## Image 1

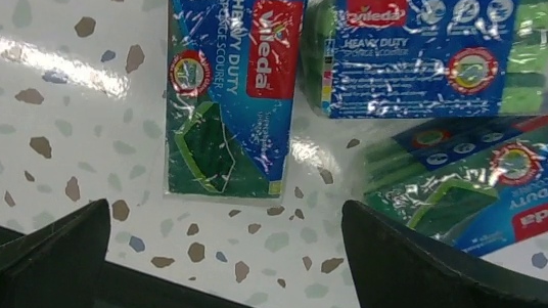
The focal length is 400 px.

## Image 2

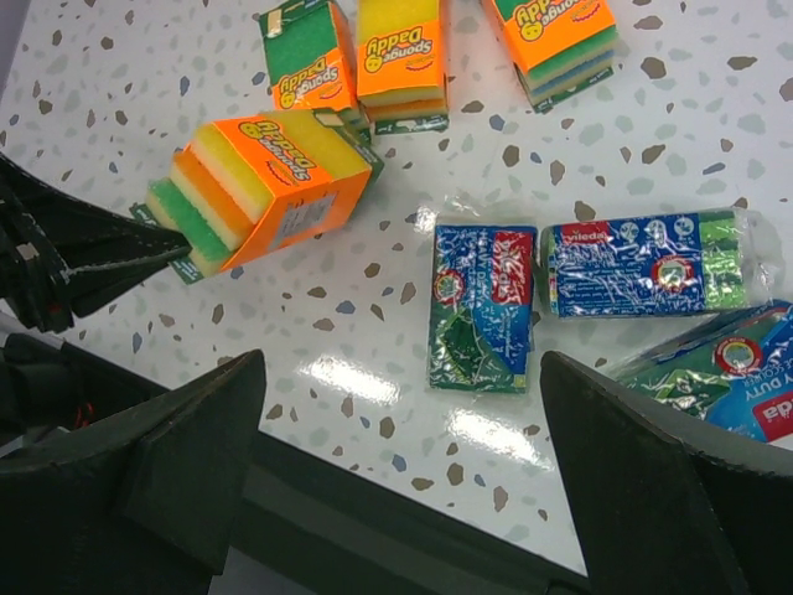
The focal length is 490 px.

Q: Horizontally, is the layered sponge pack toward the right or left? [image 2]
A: Left
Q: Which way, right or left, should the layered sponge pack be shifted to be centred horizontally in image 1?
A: Left
